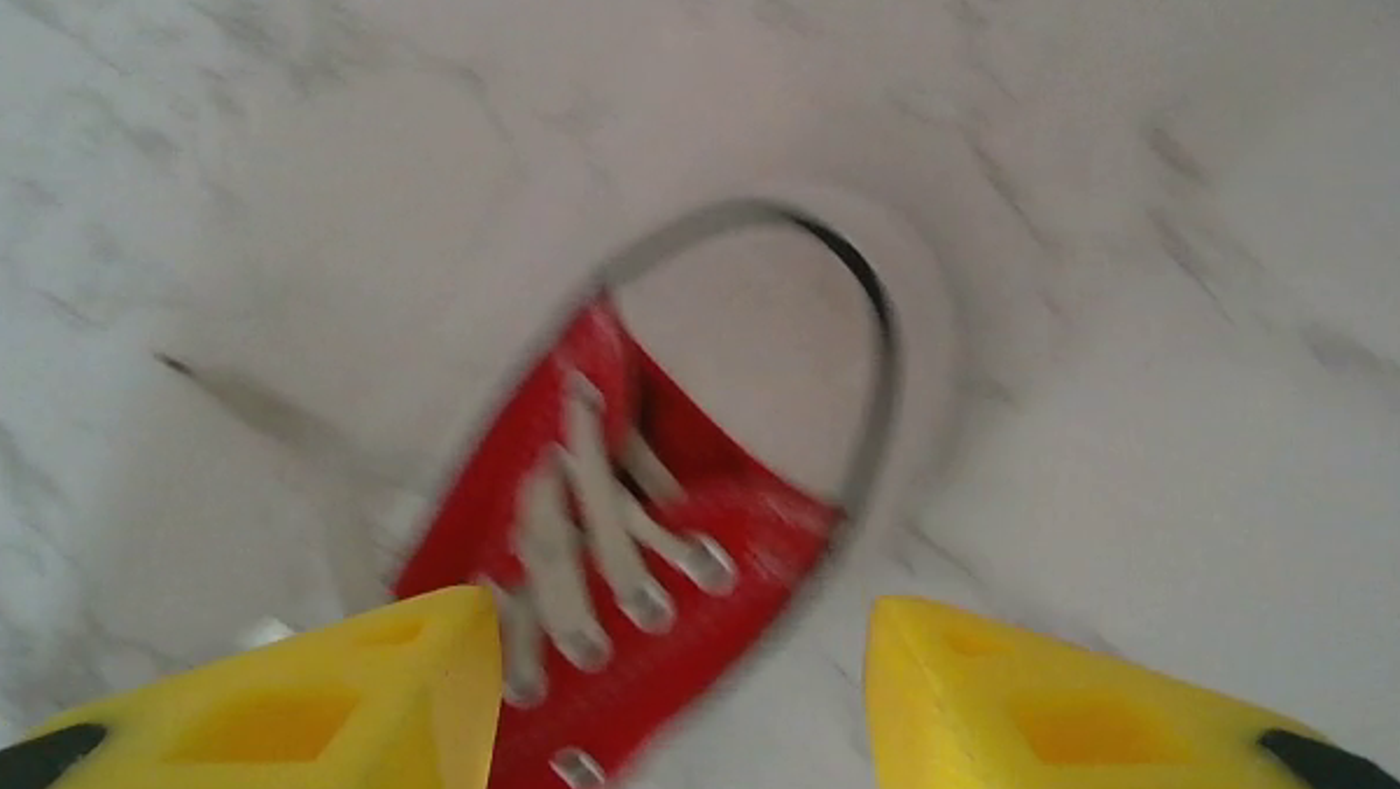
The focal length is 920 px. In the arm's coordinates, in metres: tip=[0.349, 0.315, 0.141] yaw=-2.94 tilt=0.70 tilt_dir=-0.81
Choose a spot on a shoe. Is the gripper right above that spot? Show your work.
Shoe: at (656, 524)
Spot straight below the gripper: (914, 521)
Error right in the picture ~ -0.042 m
Error up in the picture ~ 0.003 m
Picture right, in the arm's axes = (cos(yaw), sin(yaw)) = (cos(-2.94), sin(-2.94)) = (-0.980, -0.200)
Picture up, in the arm's axes = (-sin(yaw), cos(yaw)) = (0.200, -0.980)
Move = error right * picture right + error up * picture up = -0.042 * (-0.980, -0.200) + 0.003 * (0.200, -0.980) = (0.042, 0.005) m
New position = tip + move = (0.349, 0.315) + (0.042, 0.005) = (0.391, 0.320) m
Length of the move = sqrt(0.042**2 + 0.005**2) = 0.042 m
Lined up (within 0.02 m)? 0.042 >= 0.02, so no
